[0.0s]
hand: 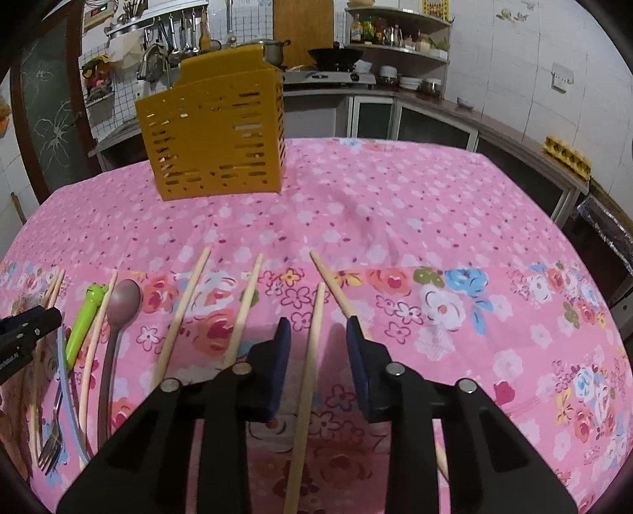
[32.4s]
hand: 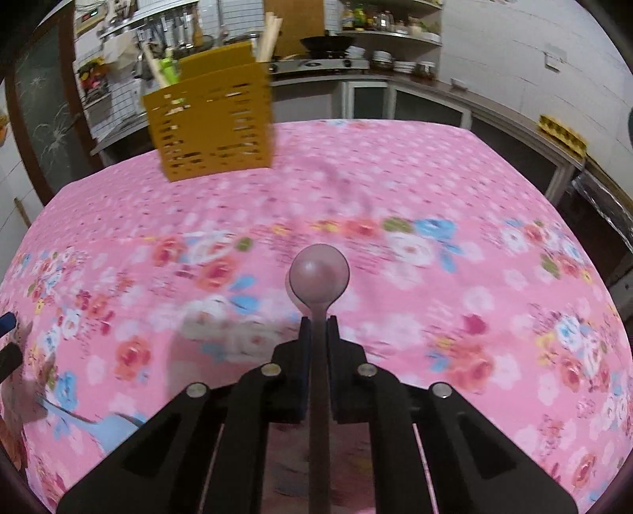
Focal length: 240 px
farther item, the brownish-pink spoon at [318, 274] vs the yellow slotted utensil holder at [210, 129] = The yellow slotted utensil holder
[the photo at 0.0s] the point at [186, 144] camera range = 20cm
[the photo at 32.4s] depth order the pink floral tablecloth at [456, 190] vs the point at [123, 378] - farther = The pink floral tablecloth at [456, 190]
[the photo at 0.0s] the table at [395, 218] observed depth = 22cm
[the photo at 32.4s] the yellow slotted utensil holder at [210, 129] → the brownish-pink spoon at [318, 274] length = 22cm
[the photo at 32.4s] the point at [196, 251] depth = 19cm
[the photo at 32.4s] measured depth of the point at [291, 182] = 24cm
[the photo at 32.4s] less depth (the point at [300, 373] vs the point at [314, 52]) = The point at [300, 373]
